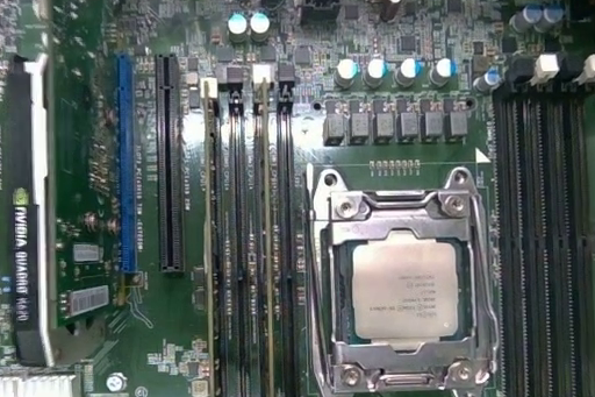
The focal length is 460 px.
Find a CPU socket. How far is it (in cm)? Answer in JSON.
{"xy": [399, 257], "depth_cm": 19.0}
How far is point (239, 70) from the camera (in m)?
0.180
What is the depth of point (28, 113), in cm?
12.7
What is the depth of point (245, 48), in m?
0.198
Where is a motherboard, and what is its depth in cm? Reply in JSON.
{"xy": [196, 197], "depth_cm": 19.7}
